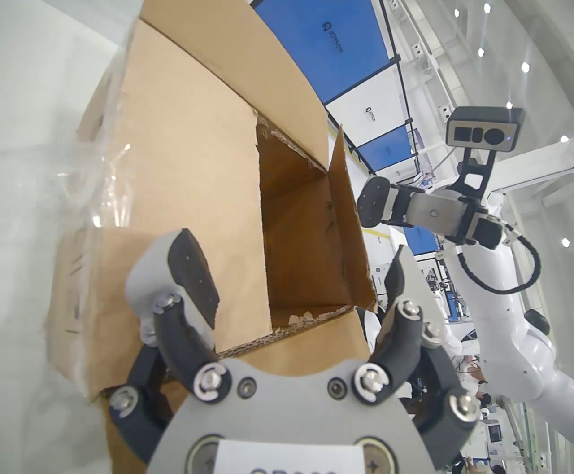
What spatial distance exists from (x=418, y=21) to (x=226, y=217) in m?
6.743

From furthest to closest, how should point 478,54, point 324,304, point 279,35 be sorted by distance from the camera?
point 478,54
point 279,35
point 324,304

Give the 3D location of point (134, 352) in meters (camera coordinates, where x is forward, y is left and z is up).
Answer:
(0.094, 0.072, -0.052)

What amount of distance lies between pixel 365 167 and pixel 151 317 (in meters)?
4.984

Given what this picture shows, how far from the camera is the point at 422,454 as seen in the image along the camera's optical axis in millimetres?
47

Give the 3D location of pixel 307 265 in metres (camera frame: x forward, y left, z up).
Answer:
(0.375, -0.028, -0.048)

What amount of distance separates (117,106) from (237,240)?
0.356ft

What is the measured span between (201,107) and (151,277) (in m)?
0.145

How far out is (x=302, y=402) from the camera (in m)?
0.060

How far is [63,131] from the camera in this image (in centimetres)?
21.1

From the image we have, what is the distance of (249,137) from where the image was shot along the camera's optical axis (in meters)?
0.207

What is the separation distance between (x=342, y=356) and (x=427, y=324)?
0.635ft

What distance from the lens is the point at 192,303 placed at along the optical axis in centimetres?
8.4

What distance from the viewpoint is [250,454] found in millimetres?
50

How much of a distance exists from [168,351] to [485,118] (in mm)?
315

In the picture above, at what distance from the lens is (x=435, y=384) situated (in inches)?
2.74

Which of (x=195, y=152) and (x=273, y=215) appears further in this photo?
(x=273, y=215)

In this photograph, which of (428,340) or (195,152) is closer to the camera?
(428,340)

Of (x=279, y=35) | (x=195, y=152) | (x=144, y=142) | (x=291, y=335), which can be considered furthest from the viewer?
(x=279, y=35)

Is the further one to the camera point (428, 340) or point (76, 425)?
point (76, 425)

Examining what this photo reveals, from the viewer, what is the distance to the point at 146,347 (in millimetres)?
80

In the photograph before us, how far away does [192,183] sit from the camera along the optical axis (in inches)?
5.68

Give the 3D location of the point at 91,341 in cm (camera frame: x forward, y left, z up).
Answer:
(8.3, 8.3, -4.3)
